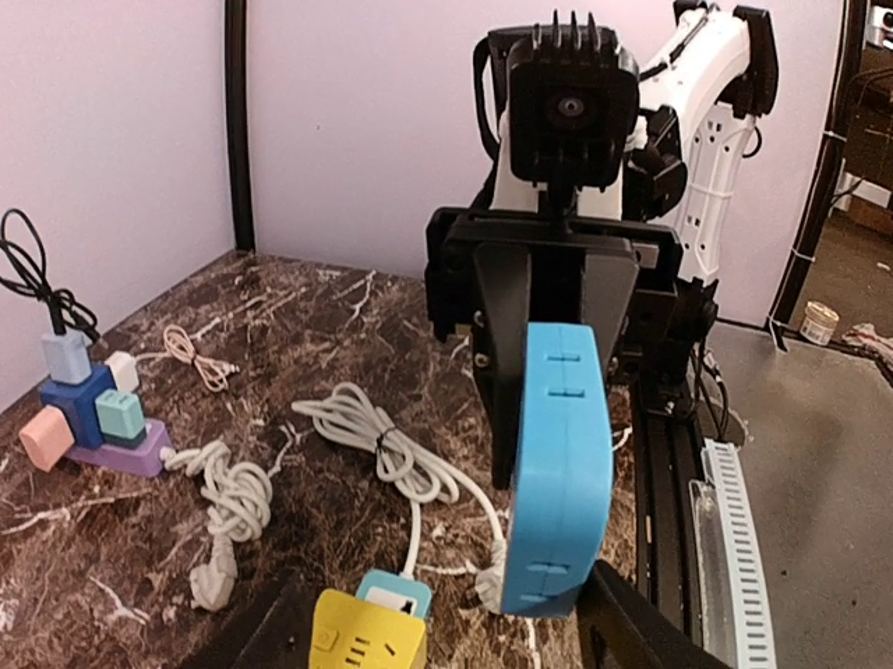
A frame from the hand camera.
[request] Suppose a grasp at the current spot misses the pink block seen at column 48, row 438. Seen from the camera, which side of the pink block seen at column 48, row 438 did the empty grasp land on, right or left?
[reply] right
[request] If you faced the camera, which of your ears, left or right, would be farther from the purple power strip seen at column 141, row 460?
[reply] left
